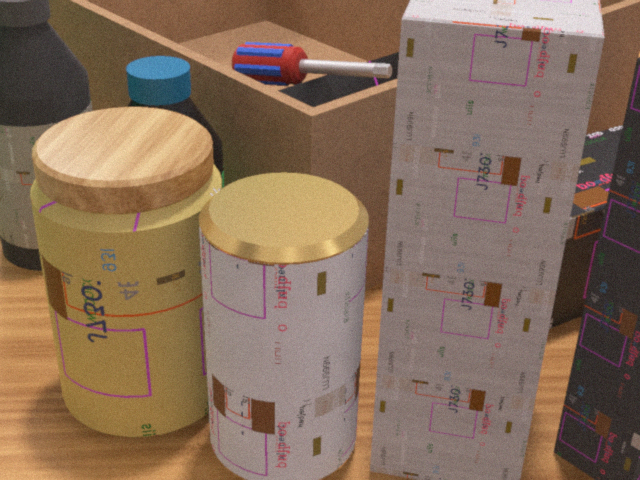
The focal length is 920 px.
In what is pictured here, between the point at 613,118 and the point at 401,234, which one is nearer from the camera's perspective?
the point at 401,234

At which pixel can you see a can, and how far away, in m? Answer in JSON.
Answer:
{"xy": [283, 324], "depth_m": 0.347}

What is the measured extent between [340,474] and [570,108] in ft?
0.632

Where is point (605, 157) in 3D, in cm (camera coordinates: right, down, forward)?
(16.0, -4.6, 51.9)

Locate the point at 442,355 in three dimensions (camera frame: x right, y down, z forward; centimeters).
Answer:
(4.8, 4.6, 36.5)

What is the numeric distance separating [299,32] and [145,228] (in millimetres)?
558

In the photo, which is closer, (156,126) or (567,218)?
(567,218)

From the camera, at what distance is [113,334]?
0.383 meters

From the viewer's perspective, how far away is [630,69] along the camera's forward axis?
24.86 inches

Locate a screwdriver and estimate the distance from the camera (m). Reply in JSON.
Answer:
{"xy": [295, 65], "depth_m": 0.631}

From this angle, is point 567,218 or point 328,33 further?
point 328,33

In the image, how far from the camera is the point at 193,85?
50.5cm

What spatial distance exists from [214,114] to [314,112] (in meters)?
0.080

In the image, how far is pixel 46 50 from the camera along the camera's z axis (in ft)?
1.588

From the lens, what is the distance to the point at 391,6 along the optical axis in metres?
0.779

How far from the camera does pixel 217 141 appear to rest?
461mm

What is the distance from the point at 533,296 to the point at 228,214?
118 mm

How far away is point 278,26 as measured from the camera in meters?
0.898

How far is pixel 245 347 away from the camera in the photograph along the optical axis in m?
0.357
